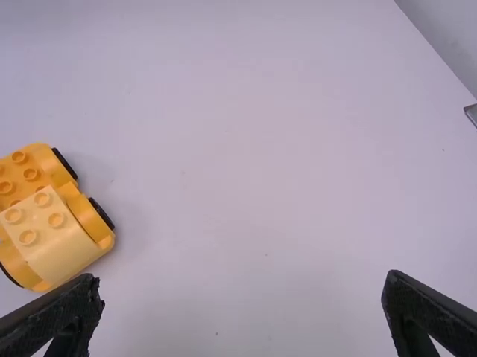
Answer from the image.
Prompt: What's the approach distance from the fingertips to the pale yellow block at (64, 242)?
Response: about 65 mm

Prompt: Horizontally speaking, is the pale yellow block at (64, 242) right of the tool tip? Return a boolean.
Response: false

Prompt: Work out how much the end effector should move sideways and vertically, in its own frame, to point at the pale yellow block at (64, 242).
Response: 102 mm to the left, 32 mm down

